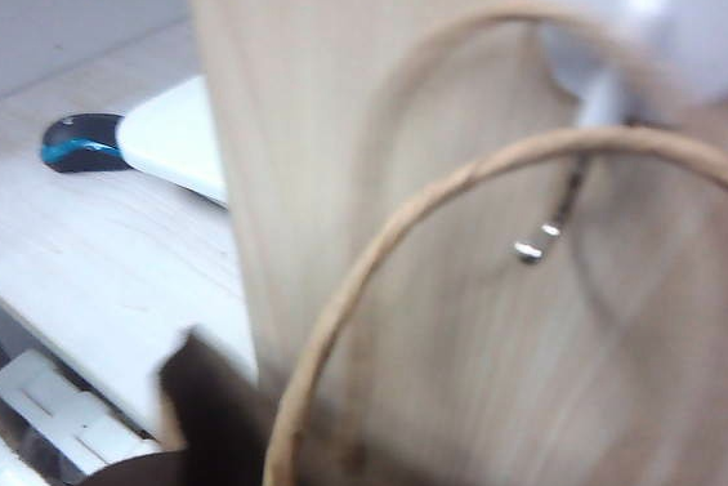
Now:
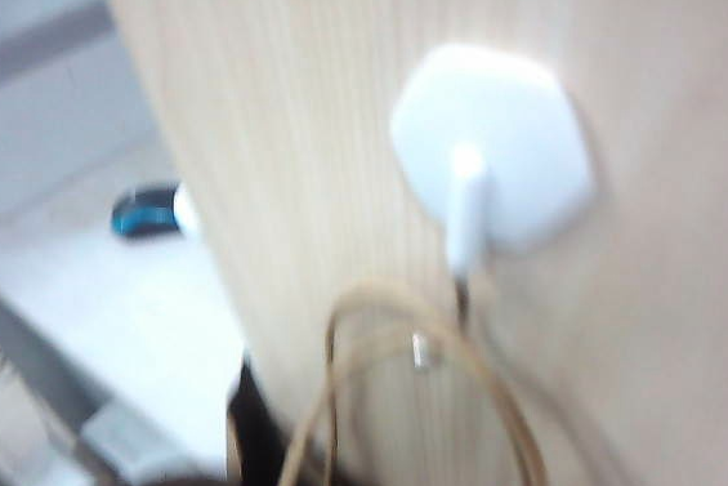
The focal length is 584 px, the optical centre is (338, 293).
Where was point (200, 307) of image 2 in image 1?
[141, 249]
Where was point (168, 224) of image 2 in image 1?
[109, 158]
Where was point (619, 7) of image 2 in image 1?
out of view
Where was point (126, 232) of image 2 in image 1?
[58, 163]
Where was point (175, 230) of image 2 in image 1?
[119, 164]
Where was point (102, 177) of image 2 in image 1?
[31, 101]
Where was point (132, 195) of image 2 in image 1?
[66, 122]
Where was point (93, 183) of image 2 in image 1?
[20, 107]
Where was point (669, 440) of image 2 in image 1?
out of view
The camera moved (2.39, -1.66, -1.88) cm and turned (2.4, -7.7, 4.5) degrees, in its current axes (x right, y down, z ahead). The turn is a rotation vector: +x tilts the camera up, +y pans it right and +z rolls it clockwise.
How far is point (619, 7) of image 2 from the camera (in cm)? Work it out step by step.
Same point in image 1: out of view, so can't triangulate
Depth by eye: about 6.3 cm
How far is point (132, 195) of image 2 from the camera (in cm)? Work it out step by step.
Same point in image 1: (66, 122)
Lens distortion: small
With the camera's turn undone = (66, 122) rotated by (-2.4, 7.7, -4.5) degrees = (148, 174)
Disparity in y = 174 - 195 = -21 px
Pixels from centre = 174 - 293 = -119 px
Depth = (focal length * move down - pixels from centre * move ahead) / disparity = (584 * (-1.66) - (-119) * (-1.88)) / (-21) = (-969.44 - 223.72) / (-21) = -1193.16 / (-21) = 56.8 cm
